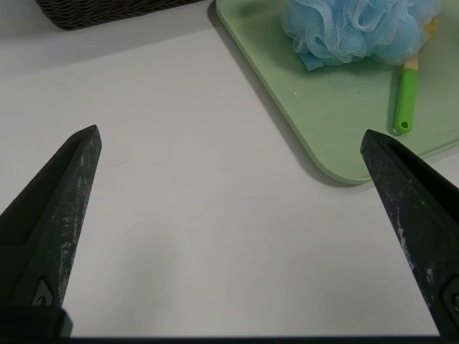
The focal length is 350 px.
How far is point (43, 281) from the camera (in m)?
0.074
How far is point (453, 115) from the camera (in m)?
0.324
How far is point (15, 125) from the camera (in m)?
0.307
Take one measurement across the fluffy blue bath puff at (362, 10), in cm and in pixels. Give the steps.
True size ≈ 13.6 cm
Opposite edges: (286, 10), (439, 10)
Size in pixels = 439 − 286 = 153 px
